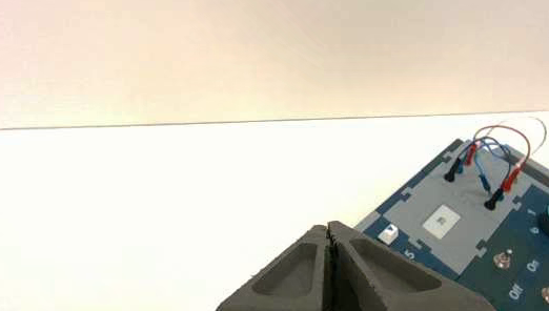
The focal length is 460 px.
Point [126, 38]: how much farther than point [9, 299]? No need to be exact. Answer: Approximately 0.10 metres.
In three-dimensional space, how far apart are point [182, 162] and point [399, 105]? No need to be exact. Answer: Approximately 0.34 metres.
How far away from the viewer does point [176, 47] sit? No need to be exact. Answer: Approximately 0.57 metres.
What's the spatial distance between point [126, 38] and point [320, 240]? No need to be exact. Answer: Approximately 0.49 metres.
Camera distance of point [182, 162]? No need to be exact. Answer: Approximately 0.60 metres.
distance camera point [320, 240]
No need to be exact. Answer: Approximately 0.12 metres.
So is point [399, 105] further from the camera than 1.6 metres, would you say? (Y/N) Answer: N.
